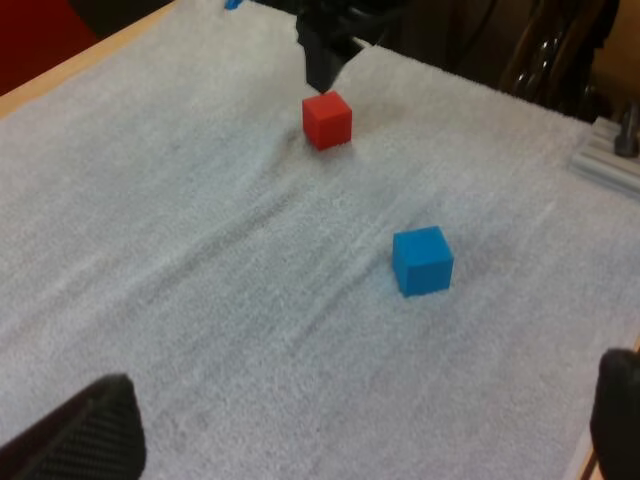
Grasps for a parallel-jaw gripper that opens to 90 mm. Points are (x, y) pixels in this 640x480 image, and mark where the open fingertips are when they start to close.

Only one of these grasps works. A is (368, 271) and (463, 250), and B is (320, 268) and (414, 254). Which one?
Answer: A

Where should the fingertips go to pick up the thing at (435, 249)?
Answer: [[375, 283], [468, 264]]

